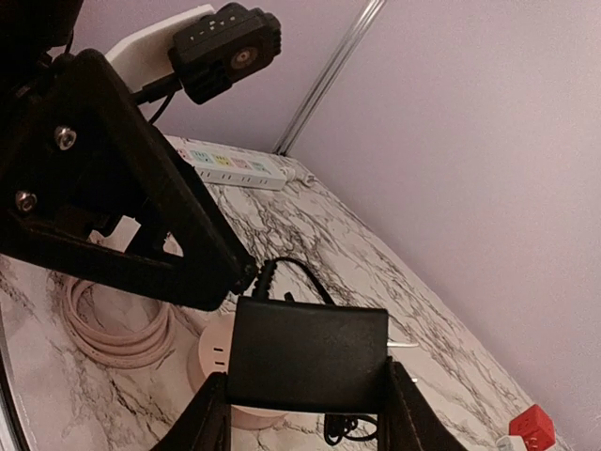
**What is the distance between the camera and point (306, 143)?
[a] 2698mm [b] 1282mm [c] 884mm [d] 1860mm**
[c] 884mm

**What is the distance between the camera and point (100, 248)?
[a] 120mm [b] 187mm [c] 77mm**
[c] 77mm

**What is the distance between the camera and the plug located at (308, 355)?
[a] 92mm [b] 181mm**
[a] 92mm

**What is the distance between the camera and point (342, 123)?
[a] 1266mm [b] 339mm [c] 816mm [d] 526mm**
[c] 816mm

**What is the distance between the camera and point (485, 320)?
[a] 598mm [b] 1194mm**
[a] 598mm

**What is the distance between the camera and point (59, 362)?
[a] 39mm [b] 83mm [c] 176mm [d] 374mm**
[c] 176mm

